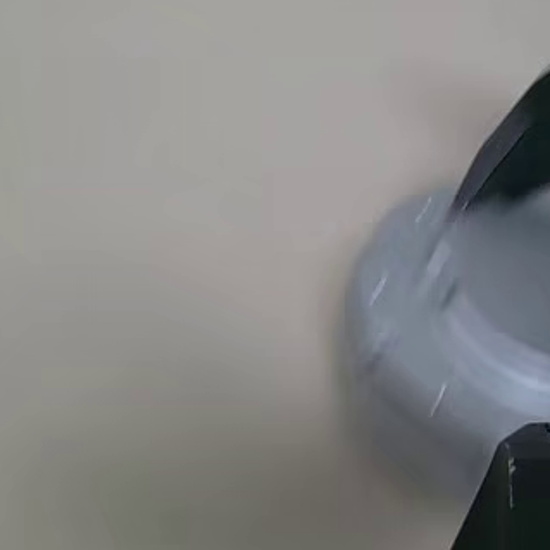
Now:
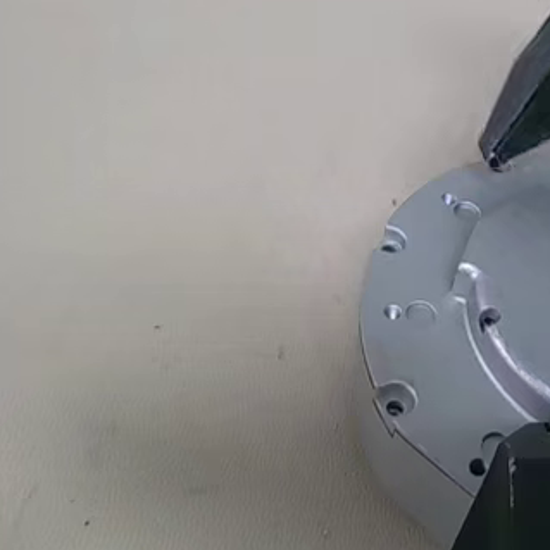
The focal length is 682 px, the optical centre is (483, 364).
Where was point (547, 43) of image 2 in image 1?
moved
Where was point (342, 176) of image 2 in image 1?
[332, 177]
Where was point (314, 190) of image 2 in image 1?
[309, 186]
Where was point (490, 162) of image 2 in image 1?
moved
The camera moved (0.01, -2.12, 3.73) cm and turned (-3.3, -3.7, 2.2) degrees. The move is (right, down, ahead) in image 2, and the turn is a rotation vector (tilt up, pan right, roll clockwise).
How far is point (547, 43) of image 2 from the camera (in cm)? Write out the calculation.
Match in image 1: it moved, so can't triangulate
Estimated depth ≈ 12.8 cm
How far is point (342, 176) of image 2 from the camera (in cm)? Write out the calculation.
Match in image 1: (332, 177)
Lens distortion: small
Corrected for the turn = (332, 177) rotated by (3.3, 3.7, -2.2) degrees = (368, 142)
Shift in y = 142 - 176 = -34 px
Pixels from centre = 142 - 364 = -222 px
Depth = (focal length × move down - pixels from centre × move ahead) / shift = (682 × (-2.12) - (-222) × 3.73) / (-34) = (-1445.84 - (-828.06)) / (-34) = -617.78 / (-34) = 18.2 cm
